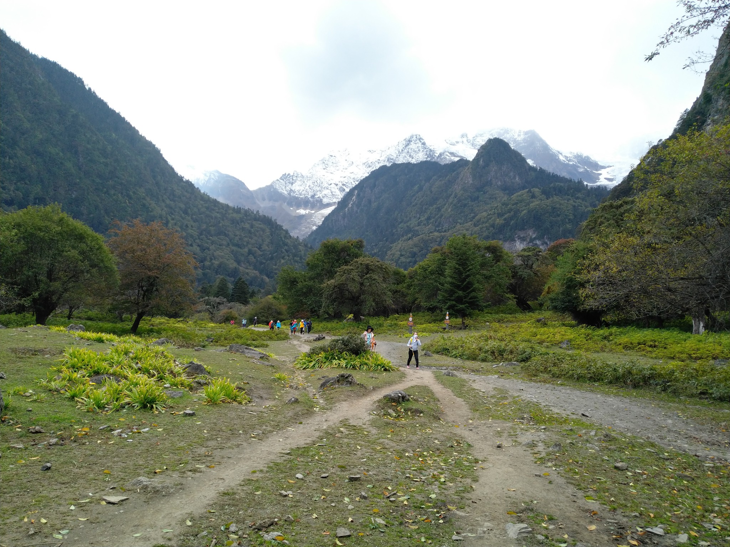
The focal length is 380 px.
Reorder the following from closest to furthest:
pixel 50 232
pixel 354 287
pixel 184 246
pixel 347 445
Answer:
pixel 347 445 → pixel 50 232 → pixel 184 246 → pixel 354 287

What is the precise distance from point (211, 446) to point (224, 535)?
298 centimetres

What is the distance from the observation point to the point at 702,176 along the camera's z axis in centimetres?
1051

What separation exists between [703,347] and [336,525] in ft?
73.2

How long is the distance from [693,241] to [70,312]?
40755mm

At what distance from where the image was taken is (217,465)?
617 centimetres

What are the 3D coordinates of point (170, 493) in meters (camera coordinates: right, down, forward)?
(-2.61, 2.96, 5.04)

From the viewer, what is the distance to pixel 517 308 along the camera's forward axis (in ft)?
167

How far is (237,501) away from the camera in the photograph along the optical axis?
5.04 m

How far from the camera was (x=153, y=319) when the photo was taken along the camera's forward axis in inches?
1706

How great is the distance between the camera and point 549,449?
7824mm

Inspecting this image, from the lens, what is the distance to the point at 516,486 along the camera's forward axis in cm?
614

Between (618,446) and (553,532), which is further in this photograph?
(618,446)

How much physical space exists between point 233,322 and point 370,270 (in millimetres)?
29271

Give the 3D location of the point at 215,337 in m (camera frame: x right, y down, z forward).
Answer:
(-11.73, 5.02, 29.52)

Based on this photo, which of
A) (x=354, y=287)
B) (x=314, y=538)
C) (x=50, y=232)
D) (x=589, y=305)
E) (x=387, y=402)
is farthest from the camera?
(x=354, y=287)

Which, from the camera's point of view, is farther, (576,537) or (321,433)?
(321,433)

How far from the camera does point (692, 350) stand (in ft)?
61.2

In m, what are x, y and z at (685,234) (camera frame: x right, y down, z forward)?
(9.83, -1.20, 11.52)

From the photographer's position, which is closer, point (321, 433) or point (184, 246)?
point (321, 433)

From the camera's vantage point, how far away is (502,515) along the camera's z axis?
526 centimetres

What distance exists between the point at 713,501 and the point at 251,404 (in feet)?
31.2

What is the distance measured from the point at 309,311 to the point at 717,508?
51.3m
